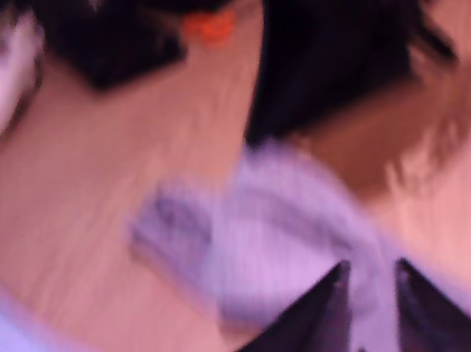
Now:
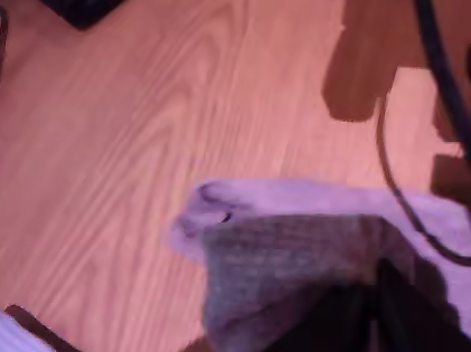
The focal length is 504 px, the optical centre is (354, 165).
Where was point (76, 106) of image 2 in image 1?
[77, 140]
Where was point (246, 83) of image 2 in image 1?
[215, 142]
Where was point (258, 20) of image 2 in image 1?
[236, 103]
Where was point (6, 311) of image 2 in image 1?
out of view
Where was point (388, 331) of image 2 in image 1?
on the gripper
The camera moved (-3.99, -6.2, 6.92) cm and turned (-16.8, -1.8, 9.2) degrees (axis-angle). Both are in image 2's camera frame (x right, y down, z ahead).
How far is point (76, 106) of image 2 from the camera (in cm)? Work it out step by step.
Match in image 1: (77, 140)
Lens distortion: small
With the camera's turn undone = (77, 140) rotated by (16.8, 1.8, -9.2) degrees = (73, 34)
Parallax in y = 34 − 106 = -72 px
Pixels from centre = 34 − 165 = -131 px
Depth = (focal length × move down − pixels from centre × move ahead) / parallax = (504 × (-6.2) − (-131) × 6.92) / (-72) = (-3124.8 − (-906.52)) / (-72) = -2218.28 / (-72) = 30.8 cm
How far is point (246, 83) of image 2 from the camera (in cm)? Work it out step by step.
Match in image 1: (215, 142)
Lens distortion: small
With the camera's turn undone = (215, 142) rotated by (16.8, 1.8, -9.2) degrees = (211, 12)
Parallax in y = 12 − 83 = -71 px
Pixels from centre = 12 − 165 = -153 px
Depth = (focal length × move down − pixels from centre × move ahead) / parallax = (504 × (-6.2) − (-153) × 6.92) / (-71) = (-3124.8 − (-1058.76)) / (-71) = -2066.04 / (-71) = 29.1 cm
